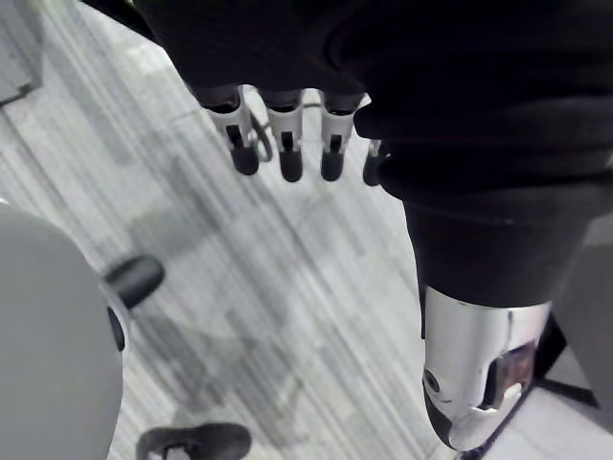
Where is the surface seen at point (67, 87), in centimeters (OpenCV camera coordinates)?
(-43.8, -26.8, 51.1)

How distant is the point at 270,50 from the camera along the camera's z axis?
9.3cm

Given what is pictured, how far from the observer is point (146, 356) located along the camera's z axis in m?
0.542

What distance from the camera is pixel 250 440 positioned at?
0.585 metres

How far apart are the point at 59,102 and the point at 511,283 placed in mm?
708

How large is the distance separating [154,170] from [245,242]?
218mm

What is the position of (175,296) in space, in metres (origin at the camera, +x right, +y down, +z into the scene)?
(-0.266, 0.110, 0.556)

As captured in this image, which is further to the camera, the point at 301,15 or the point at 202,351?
the point at 202,351

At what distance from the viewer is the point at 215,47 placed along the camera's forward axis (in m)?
0.084

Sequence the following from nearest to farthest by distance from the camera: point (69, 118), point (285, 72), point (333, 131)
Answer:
point (285, 72) → point (333, 131) → point (69, 118)

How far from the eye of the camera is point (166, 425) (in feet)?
1.767

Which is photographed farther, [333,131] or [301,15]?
[333,131]

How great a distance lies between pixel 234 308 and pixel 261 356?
0.393 feet

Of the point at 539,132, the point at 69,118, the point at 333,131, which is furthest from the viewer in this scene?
the point at 69,118

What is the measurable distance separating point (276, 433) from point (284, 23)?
70.4cm

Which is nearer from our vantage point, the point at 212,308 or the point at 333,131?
the point at 333,131

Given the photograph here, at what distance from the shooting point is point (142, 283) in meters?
0.521

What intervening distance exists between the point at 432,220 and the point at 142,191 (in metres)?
0.599

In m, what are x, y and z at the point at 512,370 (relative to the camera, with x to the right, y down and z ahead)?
(0.078, 0.051, 0.114)

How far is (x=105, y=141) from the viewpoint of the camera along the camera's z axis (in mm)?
534

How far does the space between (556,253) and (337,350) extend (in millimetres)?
633

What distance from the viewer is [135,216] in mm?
545

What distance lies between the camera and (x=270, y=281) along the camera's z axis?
60.5 cm
